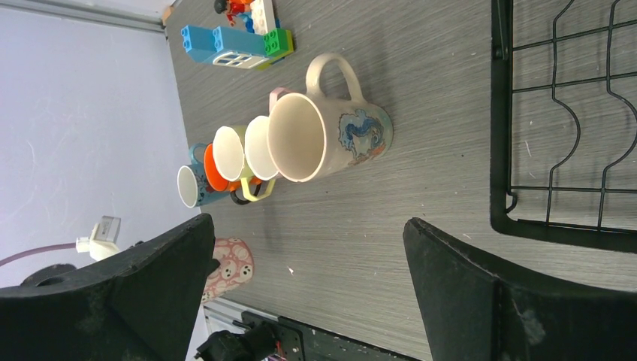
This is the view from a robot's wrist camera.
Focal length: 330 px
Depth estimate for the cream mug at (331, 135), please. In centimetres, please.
approx. 31.8 cm
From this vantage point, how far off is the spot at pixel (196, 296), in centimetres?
approx. 12.6 cm
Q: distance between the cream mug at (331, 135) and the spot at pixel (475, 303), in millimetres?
approx. 247 mm
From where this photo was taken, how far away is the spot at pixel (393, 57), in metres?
approx. 0.397 m
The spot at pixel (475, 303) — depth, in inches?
approx. 3.3 in
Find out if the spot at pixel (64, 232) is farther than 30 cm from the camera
yes
